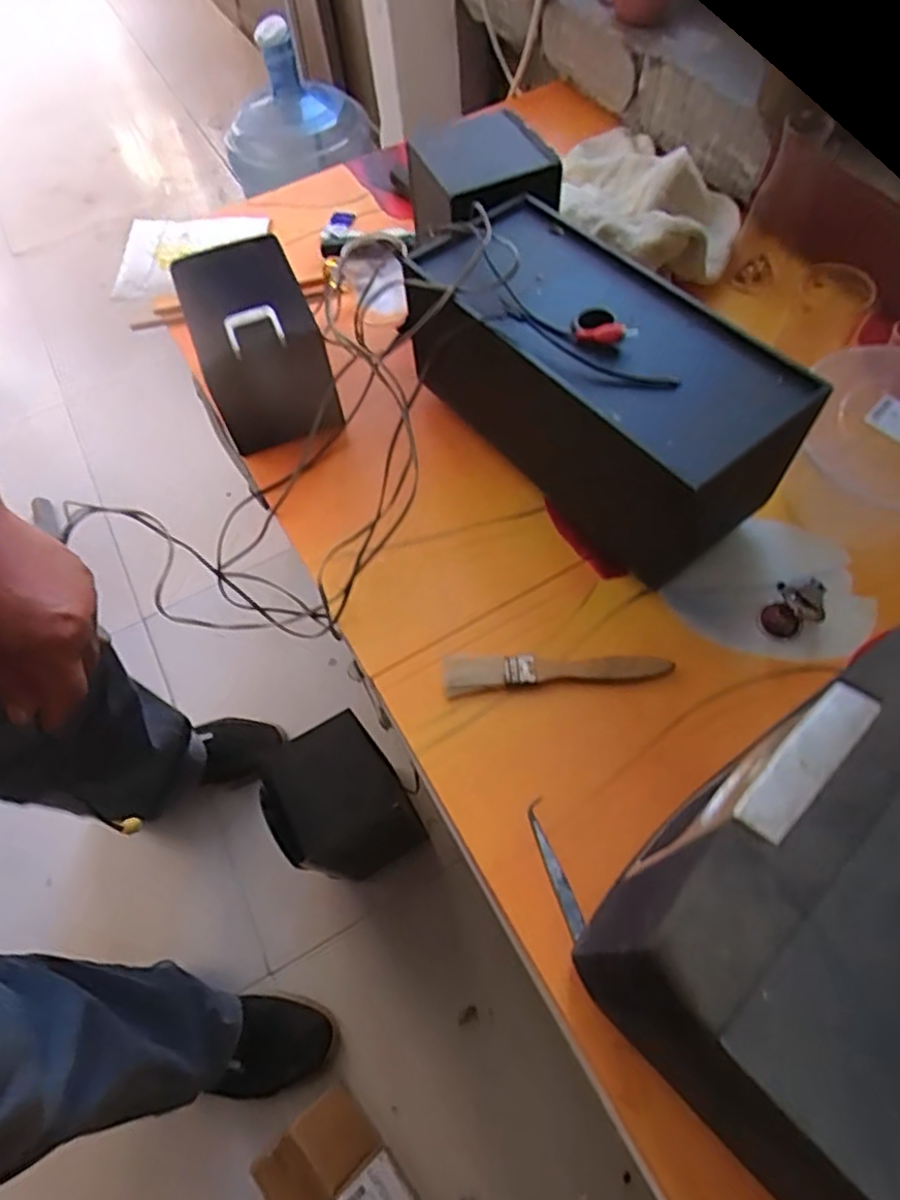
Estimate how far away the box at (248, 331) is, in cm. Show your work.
Edges: (225, 244), (288, 443)
Actual size across the line of sight ~ 17.5 cm
Apparent size = sqrt((288 - 225)**2 + (443 - 244)**2) = 209 px
Focal length ~ 660 px
Depth = focal length * actual size / apparent size = 660 * 17.5 / 209 = 55.3 cm
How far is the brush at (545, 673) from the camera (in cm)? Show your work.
Edges: (442, 680), (670, 661)
Actual size across the line of sight ~ 15.5 cm
Apparent size = sqrt((670 - 442)**2 + (680 - 661)**2) = 229 px
Depth = focal length * actual size / apparent size = 660 * 15.5 / 229 = 44.7 cm
